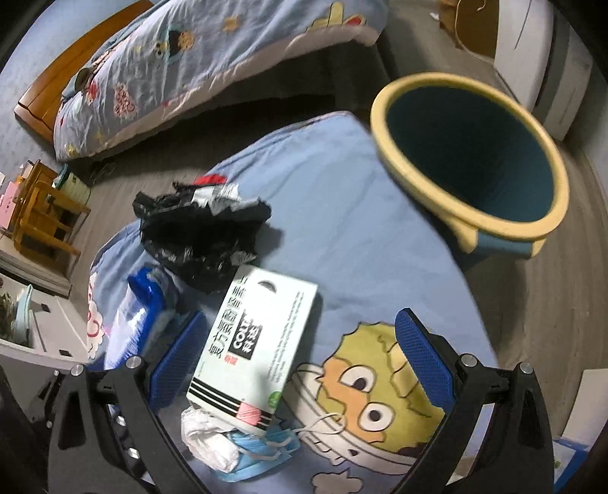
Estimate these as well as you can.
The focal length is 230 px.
The camera is separated from the surface at (488, 333) by 313 mm.
A straight line from the black bag near (201, 232) to the blue cartoon cloth near (342, 213) would be 129 mm long.
As the crow flies, the surface at (440, 78) to the white box near (258, 342) is 391 mm.
